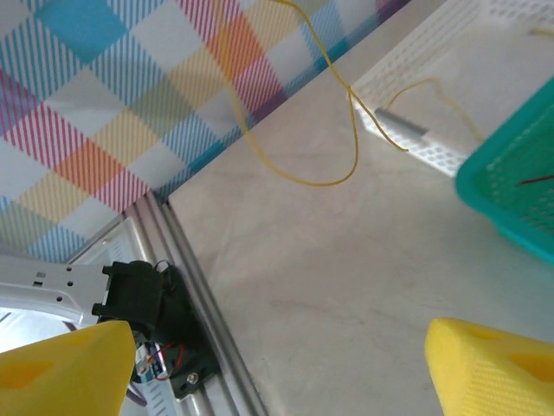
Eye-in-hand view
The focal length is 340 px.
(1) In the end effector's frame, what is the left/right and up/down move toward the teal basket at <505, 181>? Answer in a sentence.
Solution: To line the gripper up with the teal basket at <505, 181> in its own frame, it should move 245 millimeters right and 60 millimeters down.
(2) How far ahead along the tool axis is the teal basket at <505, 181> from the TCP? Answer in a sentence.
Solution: Moving straight along its axis, the tool tip reaches the level of the teal basket at <505, 181> after 270 millimeters.
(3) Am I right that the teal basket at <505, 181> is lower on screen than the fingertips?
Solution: No.
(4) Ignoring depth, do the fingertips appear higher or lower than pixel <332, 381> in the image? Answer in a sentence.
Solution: The fingertips are higher in the image.
